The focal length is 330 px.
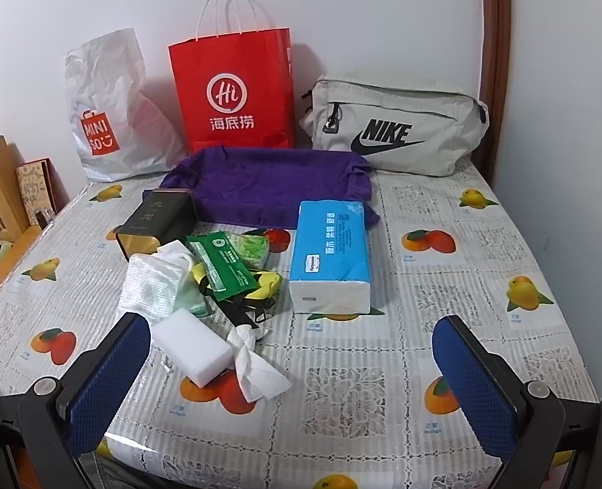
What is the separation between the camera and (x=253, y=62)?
1.838 ft

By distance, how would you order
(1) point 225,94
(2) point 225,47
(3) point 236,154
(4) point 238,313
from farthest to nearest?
(3) point 236,154 → (1) point 225,94 → (2) point 225,47 → (4) point 238,313

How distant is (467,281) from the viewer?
15.92 inches

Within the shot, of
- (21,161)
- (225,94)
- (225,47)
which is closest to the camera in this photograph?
(225,47)

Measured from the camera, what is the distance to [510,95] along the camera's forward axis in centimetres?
61.6

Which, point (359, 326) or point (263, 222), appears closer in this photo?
point (359, 326)

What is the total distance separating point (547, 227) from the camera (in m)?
0.551

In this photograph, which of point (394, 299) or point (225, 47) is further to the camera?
point (225, 47)

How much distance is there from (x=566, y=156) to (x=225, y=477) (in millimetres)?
713

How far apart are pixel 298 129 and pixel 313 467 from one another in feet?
2.233

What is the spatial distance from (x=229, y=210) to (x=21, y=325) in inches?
15.21

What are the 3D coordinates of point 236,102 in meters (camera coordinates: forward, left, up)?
(0.617, 0.129, 0.283)

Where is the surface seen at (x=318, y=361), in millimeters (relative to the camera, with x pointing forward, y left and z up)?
(335, -18, -123)

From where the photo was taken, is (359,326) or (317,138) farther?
(317,138)

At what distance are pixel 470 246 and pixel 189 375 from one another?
0.416 m

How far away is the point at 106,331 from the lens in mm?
363

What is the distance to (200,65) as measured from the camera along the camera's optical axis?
0.570 metres

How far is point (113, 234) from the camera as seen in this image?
0.525 metres

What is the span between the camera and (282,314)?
0.384 m

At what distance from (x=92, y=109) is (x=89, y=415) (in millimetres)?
676

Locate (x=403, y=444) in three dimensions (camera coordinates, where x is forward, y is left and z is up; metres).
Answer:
(0.255, -0.095, -0.185)

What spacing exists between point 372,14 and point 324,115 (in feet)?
0.900

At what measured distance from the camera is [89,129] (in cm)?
56.8
